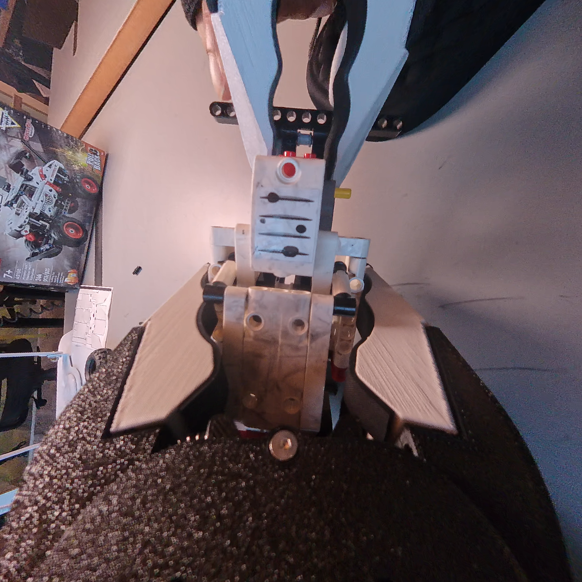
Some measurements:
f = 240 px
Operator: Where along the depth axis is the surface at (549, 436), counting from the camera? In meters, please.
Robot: 0.118 meters
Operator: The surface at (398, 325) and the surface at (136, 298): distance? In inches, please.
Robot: 14.5 inches
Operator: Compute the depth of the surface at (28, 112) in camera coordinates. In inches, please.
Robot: 106.3 inches
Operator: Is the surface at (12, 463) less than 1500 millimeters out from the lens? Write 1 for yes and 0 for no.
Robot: 0
